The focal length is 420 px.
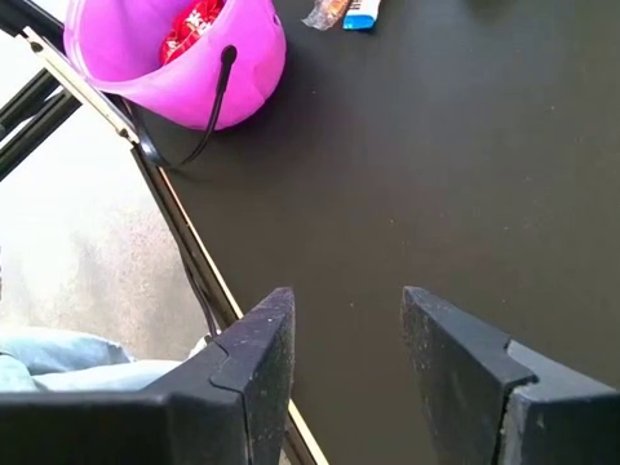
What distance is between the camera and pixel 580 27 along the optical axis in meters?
0.348

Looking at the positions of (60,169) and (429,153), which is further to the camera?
(60,169)

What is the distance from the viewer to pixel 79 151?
167.7 centimetres

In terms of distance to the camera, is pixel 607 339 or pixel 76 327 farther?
pixel 76 327

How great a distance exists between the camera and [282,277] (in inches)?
15.75

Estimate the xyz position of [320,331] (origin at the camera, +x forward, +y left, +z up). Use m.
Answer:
(0.377, -0.010, -0.089)

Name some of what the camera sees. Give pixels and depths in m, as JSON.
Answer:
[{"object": "purple bowl", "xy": [190, 52], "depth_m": 0.318}]

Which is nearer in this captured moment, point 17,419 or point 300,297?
point 17,419

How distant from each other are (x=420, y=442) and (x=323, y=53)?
37.3cm

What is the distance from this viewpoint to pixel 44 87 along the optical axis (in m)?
0.526

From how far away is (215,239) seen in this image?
43.4 centimetres

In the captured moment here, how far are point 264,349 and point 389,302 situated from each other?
0.304 meters

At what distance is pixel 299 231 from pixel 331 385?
143 millimetres

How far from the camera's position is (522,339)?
321 mm

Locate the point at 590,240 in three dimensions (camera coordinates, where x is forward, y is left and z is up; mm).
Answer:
(317, -216, -6)

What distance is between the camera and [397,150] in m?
0.383

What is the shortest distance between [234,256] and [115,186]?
1.343 m

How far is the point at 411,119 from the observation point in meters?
0.384
